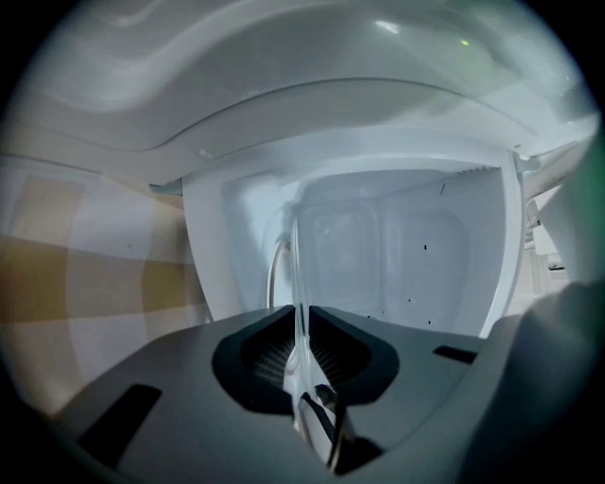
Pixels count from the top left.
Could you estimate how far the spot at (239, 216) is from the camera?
8 centimeters

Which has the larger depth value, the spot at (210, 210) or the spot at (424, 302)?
the spot at (424, 302)

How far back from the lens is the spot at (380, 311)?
30 centimeters

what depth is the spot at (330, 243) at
32 centimeters

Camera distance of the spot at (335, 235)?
32 centimeters

